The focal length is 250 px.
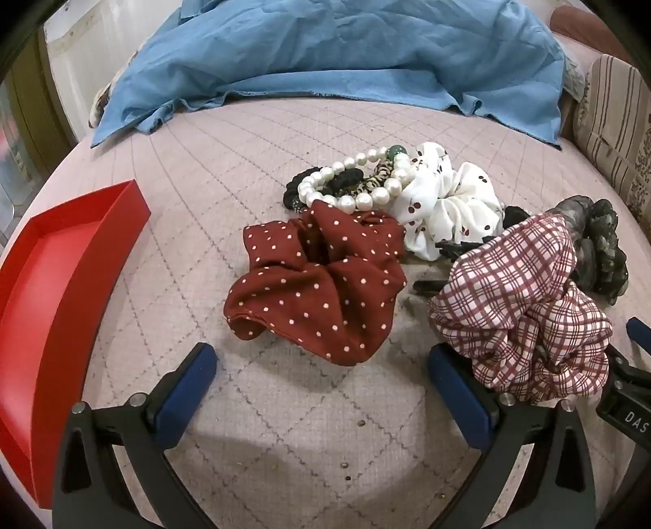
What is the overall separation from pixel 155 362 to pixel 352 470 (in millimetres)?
103

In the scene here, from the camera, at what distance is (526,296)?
0.062 m

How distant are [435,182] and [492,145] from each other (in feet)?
0.724

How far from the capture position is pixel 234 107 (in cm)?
30.3

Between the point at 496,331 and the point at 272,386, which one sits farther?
the point at 272,386

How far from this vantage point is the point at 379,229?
0.109 metres

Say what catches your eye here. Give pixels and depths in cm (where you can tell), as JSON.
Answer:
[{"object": "red tray", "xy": [61, 284]}, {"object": "white cherry-print scrunchie", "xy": [444, 203], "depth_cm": 11.7}, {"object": "red-checked scrunchie", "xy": [525, 309], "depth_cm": 6.3}, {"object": "dark red polka-dot scrunchie", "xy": [317, 280], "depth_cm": 8.0}, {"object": "crumpled blue cloth", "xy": [326, 60], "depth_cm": 29.3}, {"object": "pearl bracelet", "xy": [350, 182]}]

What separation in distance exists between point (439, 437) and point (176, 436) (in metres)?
0.101

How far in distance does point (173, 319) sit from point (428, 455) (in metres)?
0.137

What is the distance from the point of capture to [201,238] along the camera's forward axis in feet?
0.474

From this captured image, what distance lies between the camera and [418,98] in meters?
0.299

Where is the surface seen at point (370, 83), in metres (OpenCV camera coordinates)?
(0.073, -0.295, 0.303)

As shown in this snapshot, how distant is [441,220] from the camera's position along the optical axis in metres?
0.118

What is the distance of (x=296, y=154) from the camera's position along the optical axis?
19.8cm

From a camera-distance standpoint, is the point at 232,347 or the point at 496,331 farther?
the point at 232,347

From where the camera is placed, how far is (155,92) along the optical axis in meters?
0.292

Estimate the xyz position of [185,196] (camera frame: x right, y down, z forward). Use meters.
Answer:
(-0.111, -0.061, 0.172)

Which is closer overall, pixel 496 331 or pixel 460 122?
pixel 496 331
